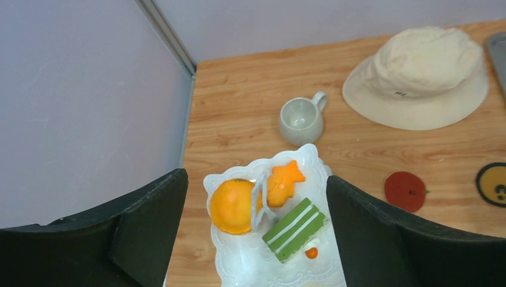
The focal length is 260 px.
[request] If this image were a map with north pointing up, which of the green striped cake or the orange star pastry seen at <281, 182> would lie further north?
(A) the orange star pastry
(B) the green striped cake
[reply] A
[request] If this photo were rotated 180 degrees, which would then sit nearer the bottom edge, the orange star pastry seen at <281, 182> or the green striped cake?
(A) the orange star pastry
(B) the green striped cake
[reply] A
